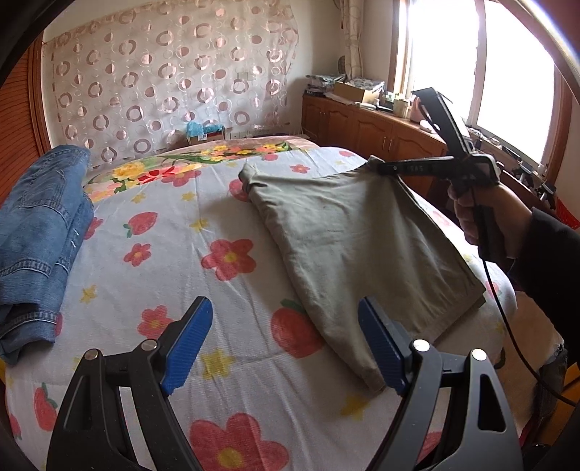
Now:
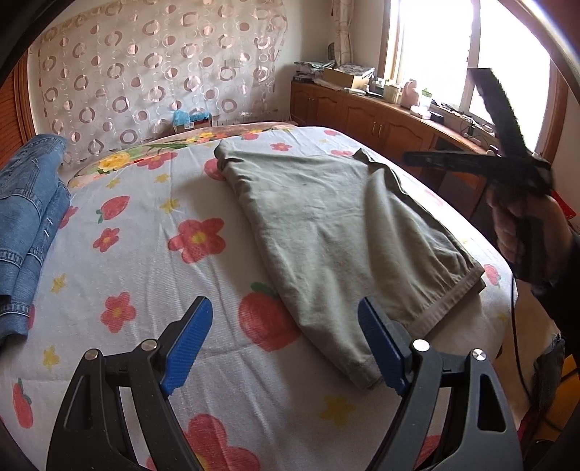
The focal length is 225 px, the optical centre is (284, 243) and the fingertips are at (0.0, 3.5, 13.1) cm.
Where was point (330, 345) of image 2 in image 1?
[349, 354]
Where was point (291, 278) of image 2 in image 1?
[315, 297]
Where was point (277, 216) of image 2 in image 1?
[301, 242]
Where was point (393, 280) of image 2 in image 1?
[403, 298]
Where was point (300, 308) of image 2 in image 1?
[323, 322]
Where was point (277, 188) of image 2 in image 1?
[300, 211]
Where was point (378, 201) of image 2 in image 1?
[391, 222]
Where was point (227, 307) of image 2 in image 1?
[260, 320]
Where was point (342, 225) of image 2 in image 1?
[359, 247]
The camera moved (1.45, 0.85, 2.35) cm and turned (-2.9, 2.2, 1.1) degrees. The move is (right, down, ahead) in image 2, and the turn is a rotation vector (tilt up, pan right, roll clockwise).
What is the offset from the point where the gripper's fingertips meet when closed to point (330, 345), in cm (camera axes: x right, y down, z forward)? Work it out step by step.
Same point in image 1: (349, 354)
Lens distortion: too large to triangulate
Estimated depth ~ 12.2 cm
Right of the camera ~ 2.7 cm
Down from the camera ~ 6.0 cm
Offset = (right, down, depth) - fingertips = (2.7, 6.0, 12.2) - (0.0, 3.5, 13.1) = (2.7, 2.5, -0.9) cm
If I closed now, would that point be between the fingertips? no
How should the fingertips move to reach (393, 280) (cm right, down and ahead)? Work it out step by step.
Same point in image 1: (403, 298)
Lens distortion: too large to triangulate
Estimated depth ~ 15.6 cm
Right of the camera ~ 8.4 cm
Down from the camera ~ 2.8 cm
Offset = (right, down, depth) - fingertips = (8.4, 2.8, 15.6) - (0.0, 3.5, 13.1) = (8.4, -0.7, 2.5) cm
If I closed now, would that point be between the fingertips? no
